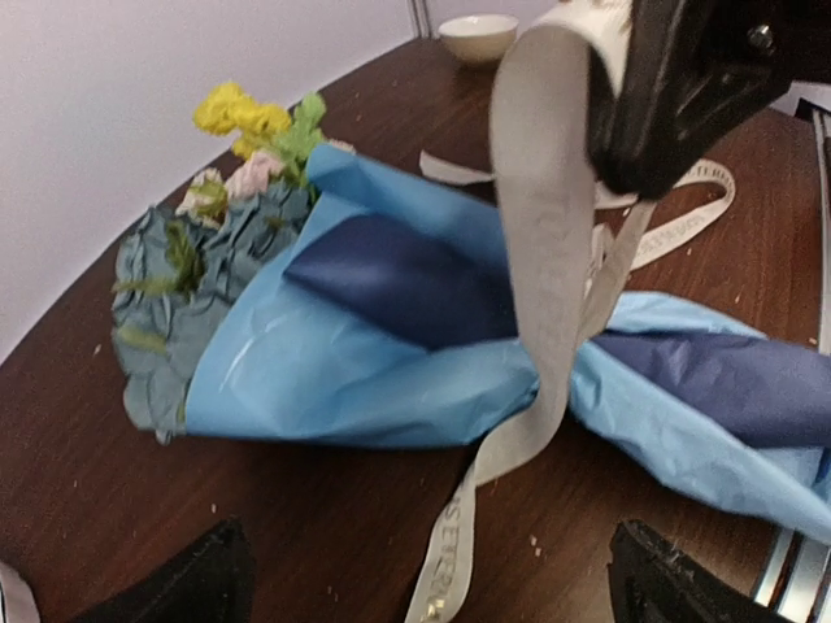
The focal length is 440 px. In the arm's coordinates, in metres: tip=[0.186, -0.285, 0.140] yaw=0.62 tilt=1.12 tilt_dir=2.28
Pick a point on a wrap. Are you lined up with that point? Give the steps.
Wrap: at (351, 364)
Going straight down, the gripper lands at: (473, 590)
Error right in the picture ~ -0.046 m
Error up in the picture ~ 0.093 m
Picture right, in the arm's axes = (cos(yaw), sin(yaw)) = (cos(0.62), sin(0.62)) = (0.814, 0.581)
Picture up, in the arm's axes = (-sin(yaw), cos(yaw)) = (-0.581, 0.814)
Move = error right * picture right + error up * picture up = -0.046 * (0.814, 0.581) + 0.093 * (-0.581, 0.814) = (-0.091, 0.049) m
New position = tip + move = (0.186, -0.285) + (-0.091, 0.049) = (0.095, -0.236) m
Distance to move = sqrt((-0.091)**2 + 0.049**2) = 0.103 m
Lined up (within 0.02 m)? 0.103 >= 0.02, so no
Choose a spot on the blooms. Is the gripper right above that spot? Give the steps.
Blooms: at (247, 117)
Going straight down, the gripper lands at: (473, 590)
Error right in the picture ~ -0.182 m
Error up in the picture ~ 0.362 m
Picture right, in the arm's axes = (cos(yaw), sin(yaw)) = (cos(0.62), sin(0.62)) = (0.814, 0.581)
Picture up, in the arm's axes = (-sin(yaw), cos(yaw)) = (-0.581, 0.814)
Move = error right * picture right + error up * picture up = -0.182 * (0.814, 0.581) + 0.362 * (-0.581, 0.814) = (-0.358, 0.189) m
New position = tip + move = (0.186, -0.285) + (-0.358, 0.189) = (-0.172, -0.096) m
Distance to move = sqrt((-0.358)**2 + 0.189**2) = 0.405 m
Lined up (within 0.02 m)? 0.405 >= 0.02, so no
